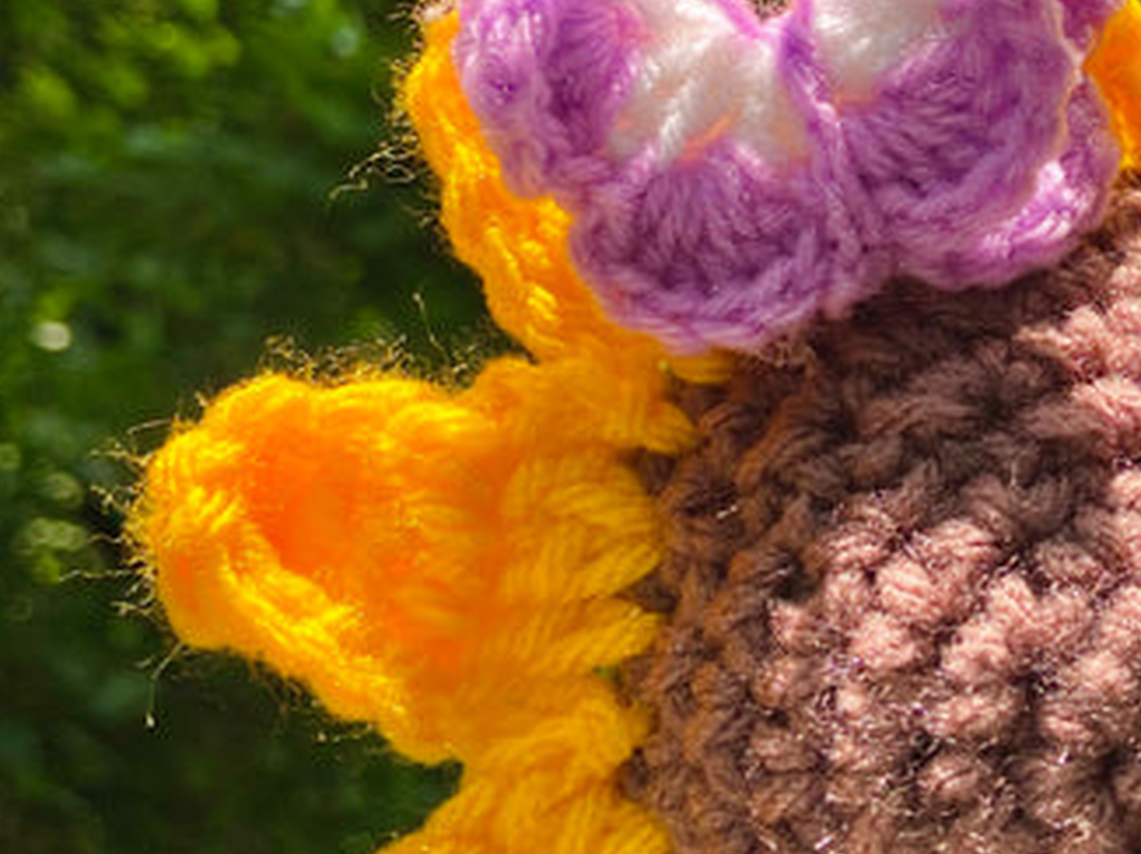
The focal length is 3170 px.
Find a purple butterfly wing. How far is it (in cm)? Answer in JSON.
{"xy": [971, 26], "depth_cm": 20.6}
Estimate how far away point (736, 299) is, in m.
0.208
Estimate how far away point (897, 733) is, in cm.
20.3
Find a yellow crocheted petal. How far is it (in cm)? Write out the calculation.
Location: (418, 537)
Opposite edges: (145, 551), (656, 530)
Apparent span = sqrt((656 - 145)**2 + (551 - 530)**2) = 511 px
Actual span ~ 3.6 cm
Distance = focal length * actual span / apparent span = 3170 * 3.6 / 511 = 22.3 cm
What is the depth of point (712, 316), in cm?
20.8
